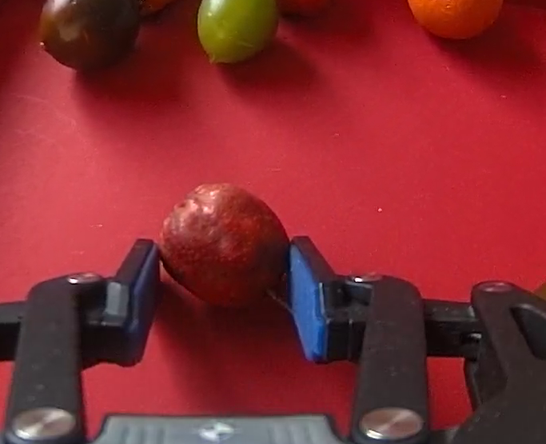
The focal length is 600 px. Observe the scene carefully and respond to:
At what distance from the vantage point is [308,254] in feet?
0.471

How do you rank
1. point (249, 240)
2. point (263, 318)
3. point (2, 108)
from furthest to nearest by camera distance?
point (2, 108) → point (263, 318) → point (249, 240)

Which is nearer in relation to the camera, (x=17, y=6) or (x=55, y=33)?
(x=55, y=33)

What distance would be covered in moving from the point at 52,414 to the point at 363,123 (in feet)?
0.562

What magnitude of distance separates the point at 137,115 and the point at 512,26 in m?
0.170

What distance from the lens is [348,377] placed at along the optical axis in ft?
0.550

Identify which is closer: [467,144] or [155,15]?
[467,144]

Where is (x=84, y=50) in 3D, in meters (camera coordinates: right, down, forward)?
(-0.068, -0.061, 0.200)

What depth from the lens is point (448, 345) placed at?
0.102 meters

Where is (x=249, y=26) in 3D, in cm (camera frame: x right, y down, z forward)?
(-0.8, -7.2, 21.0)

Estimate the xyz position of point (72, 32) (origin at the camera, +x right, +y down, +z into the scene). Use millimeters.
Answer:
(-71, -66, 195)

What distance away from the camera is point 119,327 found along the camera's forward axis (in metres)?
0.109

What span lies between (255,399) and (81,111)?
0.399 ft

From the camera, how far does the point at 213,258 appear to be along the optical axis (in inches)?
5.90

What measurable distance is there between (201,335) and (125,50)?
0.110m

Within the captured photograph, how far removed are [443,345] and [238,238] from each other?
0.064m

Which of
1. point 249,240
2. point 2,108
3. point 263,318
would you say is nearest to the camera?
point 249,240

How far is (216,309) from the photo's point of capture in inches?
6.93

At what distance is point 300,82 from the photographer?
0.223m

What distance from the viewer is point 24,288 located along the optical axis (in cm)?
17.3

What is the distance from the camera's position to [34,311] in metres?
0.099

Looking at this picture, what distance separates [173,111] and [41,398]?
15.8 cm

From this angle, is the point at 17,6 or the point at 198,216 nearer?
the point at 198,216
